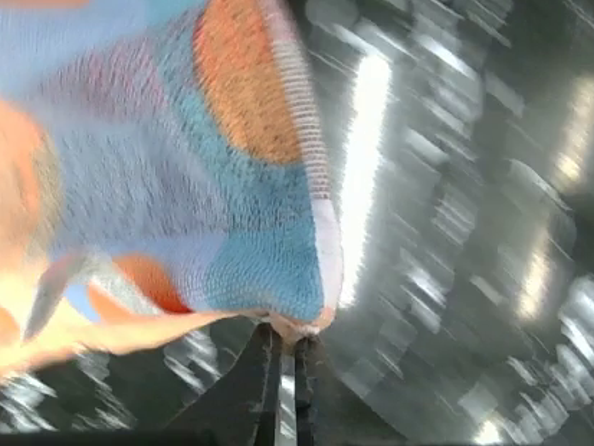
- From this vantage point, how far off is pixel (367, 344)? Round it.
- 29 centimeters from the camera.
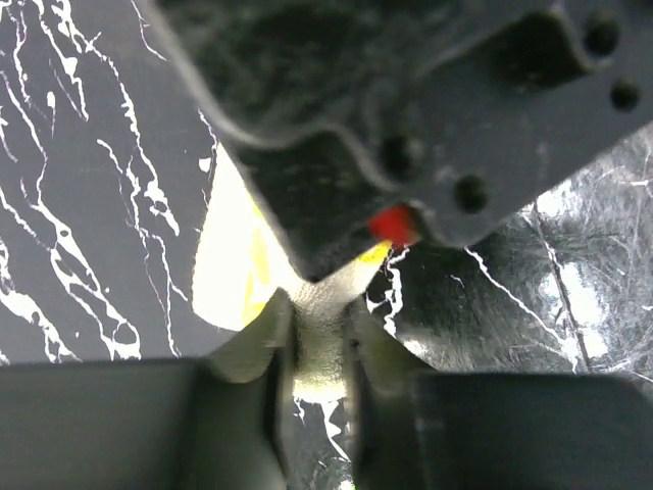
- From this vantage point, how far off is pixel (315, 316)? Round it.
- 12 centimeters from the camera.
